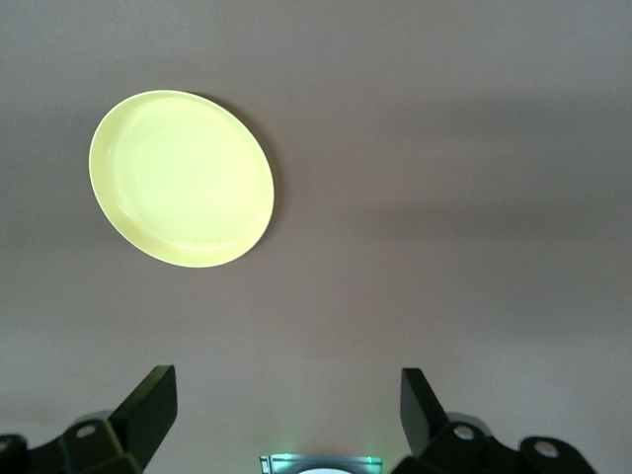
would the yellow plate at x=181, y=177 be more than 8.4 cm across Yep
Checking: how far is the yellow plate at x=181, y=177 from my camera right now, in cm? 39.2 cm
